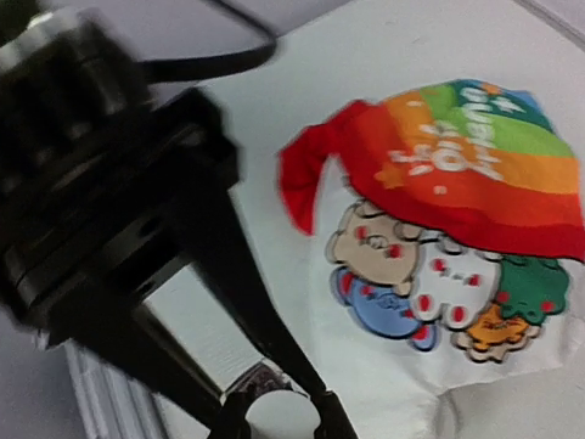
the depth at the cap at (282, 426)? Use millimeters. 85 millimeters
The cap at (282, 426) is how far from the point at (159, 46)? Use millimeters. 606 millimeters
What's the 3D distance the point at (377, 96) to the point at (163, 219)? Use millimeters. 482 millimeters
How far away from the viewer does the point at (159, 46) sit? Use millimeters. 571 millimeters
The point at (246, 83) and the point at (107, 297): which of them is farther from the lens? the point at (246, 83)
